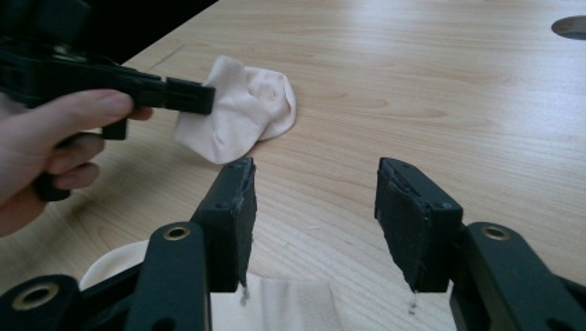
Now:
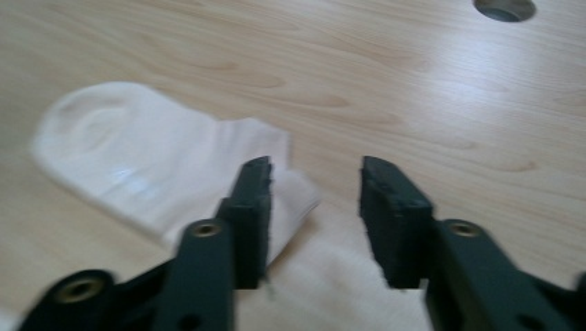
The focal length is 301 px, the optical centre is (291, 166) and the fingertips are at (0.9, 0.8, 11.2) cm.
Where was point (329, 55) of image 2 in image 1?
[423, 81]
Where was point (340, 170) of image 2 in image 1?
[449, 161]
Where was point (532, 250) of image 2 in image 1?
out of view
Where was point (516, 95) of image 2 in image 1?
out of view
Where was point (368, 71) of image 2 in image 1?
[459, 89]
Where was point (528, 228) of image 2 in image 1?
out of view
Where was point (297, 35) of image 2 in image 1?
[393, 69]
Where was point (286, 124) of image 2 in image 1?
[396, 132]
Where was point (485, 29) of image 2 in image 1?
[566, 48]
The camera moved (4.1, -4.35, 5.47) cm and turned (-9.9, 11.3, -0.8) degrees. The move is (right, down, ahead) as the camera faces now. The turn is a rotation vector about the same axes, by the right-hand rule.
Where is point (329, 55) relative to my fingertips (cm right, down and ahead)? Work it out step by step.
In image 1: (423, 81)
Lens distortion: small
Corrected for the turn = (423, 81) rotated by (9.9, -11.3, 0.8) degrees = (364, 31)
Disparity in x = 364 − 329 = 35 px
Pixels from centre = 364 − 291 = 73 px
Depth = (focal length × move right − pixels from centre × move ahead) / disparity = (301 × 4.1 − 73 × 5.47) / 35 = (1234.1 − 399.31) / 35 = 834.79 / 35 = 23.9 cm
Right of the camera = (x − centre x) × depth / focal length = (329 − 291) × 23.9 / 301 = 3.0 cm
Down from the camera = (y − centre y) × depth / focal length = (55 − 166) × 23.9 / 301 = -8.8 cm
Offset = (right, down, depth) − fingertips = (3.0, -8.8, 23.9) − (0.9, 0.8, 11.2) = (2.1, -9.6, 12.7) cm
Between the fingers? no
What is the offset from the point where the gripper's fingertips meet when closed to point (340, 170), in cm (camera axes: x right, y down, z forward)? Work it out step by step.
In image 1: (449, 161)
Lens distortion: small
Corrected for the turn = (449, 161) rotated by (9.9, -11.3, 0.8) degrees = (382, 112)
Disparity in y = 112 − 170 = -58 px
Pixels from centre = 112 − 166 = -54 px
Depth = (focal length × move down − pixels from centre × move ahead) / disparity = (301 × (-4.35) − (-54) × 5.47) / (-58) = (-1309.35 − (-295.38)) / (-58) = -1013.97 / (-58) = 17.5 cm
Right of the camera = (x − centre x) × depth / focal length = (340 − 291) × 17.5 / 301 = 2.8 cm
Down from the camera = (y − centre y) × depth / focal length = (170 − 166) × 17.5 / 301 = 0.2 cm
Offset = (right, down, depth) − fingertips = (2.8, 0.2, 17.5) − (0.9, 0.8, 11.2) = (1.9, -0.6, 6.3) cm
Between the fingers? no
